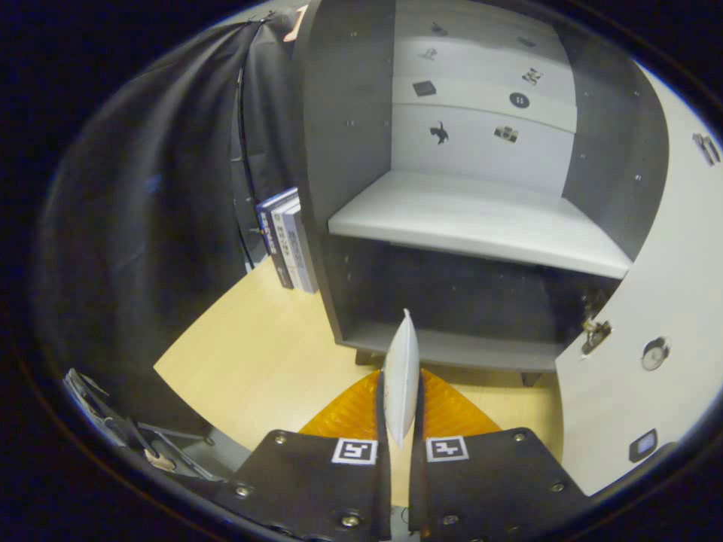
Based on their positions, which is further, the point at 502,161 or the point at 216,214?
the point at 216,214

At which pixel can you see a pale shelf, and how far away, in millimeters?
[478, 222], 234 millimeters

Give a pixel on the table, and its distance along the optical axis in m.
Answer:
(252, 369), 0.440 m

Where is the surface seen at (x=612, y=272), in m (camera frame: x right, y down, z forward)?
(0.268, -0.002, 0.162)

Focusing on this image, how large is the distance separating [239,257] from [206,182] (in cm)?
38.1

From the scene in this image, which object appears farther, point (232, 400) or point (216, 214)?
point (216, 214)

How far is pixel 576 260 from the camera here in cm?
17.9

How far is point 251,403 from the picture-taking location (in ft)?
1.22

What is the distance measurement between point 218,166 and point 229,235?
0.31 metres

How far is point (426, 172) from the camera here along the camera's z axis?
427 mm

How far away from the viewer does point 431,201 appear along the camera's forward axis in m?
0.28

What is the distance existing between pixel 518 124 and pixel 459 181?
0.18 meters

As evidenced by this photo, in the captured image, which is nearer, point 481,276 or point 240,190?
point 481,276

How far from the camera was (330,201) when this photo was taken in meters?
0.25

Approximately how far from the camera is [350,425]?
3.18 inches

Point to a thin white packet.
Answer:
(401, 376)

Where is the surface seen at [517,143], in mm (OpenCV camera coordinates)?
(267, -275, 325)

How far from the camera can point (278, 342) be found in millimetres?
500

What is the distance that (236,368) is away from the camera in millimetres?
441

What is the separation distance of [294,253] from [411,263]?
0.28 metres
